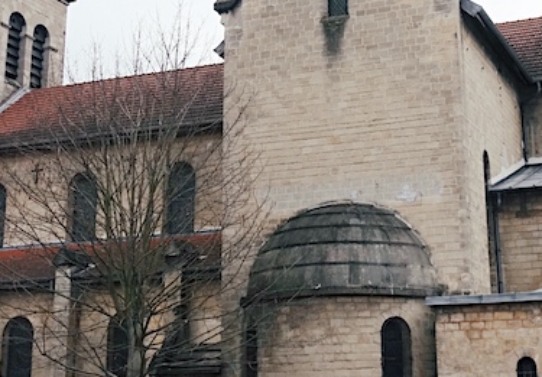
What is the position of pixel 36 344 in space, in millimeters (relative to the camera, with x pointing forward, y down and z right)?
(26416, 3807, -5735)

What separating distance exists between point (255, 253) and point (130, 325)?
349 cm

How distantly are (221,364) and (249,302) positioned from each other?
226cm

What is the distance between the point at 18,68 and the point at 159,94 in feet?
53.3

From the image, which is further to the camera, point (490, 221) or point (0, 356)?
point (0, 356)

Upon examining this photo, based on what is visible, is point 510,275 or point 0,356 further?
point 0,356

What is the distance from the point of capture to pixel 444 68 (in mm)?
21714

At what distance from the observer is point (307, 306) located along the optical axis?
20.3 m

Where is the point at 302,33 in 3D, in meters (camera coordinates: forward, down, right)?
(23.57, -3.63, 0.74)

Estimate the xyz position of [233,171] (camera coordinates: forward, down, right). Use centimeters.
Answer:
(2389, -42, -86)

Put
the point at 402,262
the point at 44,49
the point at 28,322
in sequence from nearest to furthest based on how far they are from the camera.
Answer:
1. the point at 402,262
2. the point at 28,322
3. the point at 44,49

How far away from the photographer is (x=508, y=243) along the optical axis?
2354cm

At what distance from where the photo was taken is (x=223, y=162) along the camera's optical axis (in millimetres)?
24162

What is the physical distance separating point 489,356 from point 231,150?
804 centimetres

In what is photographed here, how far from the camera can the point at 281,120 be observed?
77.3 feet

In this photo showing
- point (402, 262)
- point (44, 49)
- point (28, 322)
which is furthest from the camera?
point (44, 49)

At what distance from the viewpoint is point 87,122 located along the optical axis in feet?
88.4

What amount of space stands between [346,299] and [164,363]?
189 inches

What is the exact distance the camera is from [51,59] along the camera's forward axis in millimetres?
41060

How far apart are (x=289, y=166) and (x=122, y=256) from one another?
4354 mm

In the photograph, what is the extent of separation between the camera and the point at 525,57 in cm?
2789

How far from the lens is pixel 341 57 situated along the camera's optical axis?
22979mm

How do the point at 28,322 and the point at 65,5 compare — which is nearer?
the point at 28,322
